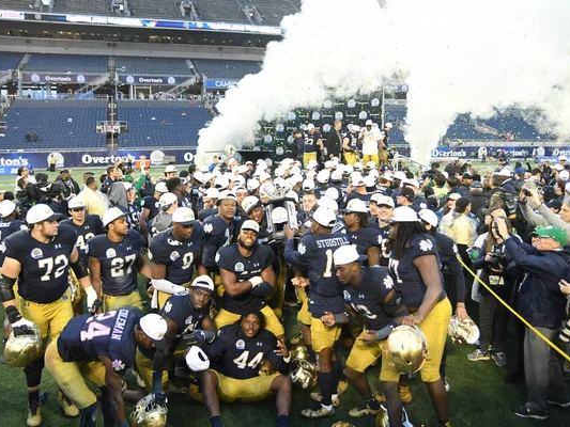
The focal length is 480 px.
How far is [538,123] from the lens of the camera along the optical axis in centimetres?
3439

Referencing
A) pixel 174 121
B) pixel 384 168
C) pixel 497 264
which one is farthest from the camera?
pixel 174 121

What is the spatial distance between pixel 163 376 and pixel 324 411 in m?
1.68

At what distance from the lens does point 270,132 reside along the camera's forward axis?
19.2 m

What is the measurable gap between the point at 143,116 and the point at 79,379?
41.0m

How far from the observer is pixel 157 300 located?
19.4 feet

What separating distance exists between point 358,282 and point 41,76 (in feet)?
158

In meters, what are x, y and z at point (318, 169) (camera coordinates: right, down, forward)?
(1.11, -1.49, 15.91)

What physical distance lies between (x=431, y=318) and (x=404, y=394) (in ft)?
4.28

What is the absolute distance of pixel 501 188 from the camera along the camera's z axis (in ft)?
28.4

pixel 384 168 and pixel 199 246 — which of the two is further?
pixel 384 168

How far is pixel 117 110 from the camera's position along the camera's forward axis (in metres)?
42.7

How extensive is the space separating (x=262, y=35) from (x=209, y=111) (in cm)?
1320

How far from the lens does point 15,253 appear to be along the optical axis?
195 inches

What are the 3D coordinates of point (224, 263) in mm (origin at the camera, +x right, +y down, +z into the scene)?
(-685, 559, 5353)

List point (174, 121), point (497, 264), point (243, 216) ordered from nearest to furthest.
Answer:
point (497, 264) → point (243, 216) → point (174, 121)

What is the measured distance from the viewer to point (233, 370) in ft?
16.6

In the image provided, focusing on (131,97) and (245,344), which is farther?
(131,97)

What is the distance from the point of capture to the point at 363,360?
4.59 metres

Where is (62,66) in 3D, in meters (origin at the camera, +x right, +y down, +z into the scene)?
(-21.52, -14.23, 46.20)

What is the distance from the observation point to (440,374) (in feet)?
15.3

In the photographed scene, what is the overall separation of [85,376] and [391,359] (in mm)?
2817

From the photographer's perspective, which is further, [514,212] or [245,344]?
[514,212]
